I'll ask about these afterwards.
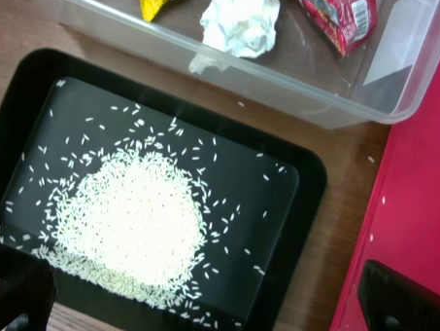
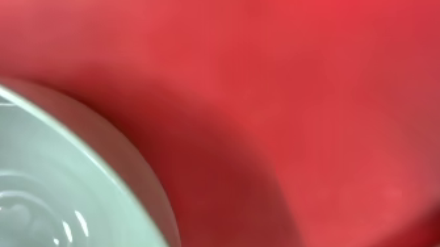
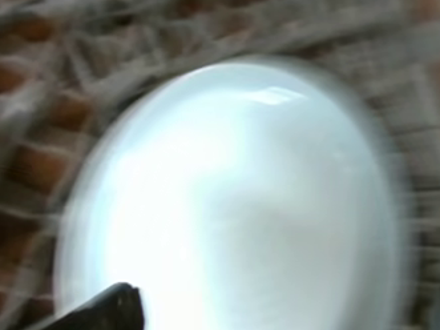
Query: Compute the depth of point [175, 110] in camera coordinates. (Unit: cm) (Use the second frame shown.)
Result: Depth: 11.4 cm.
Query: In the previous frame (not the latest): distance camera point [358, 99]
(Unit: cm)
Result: 11.1 cm or so.
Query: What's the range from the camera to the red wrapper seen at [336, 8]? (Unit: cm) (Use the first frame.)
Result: Estimated at 25.6 cm.
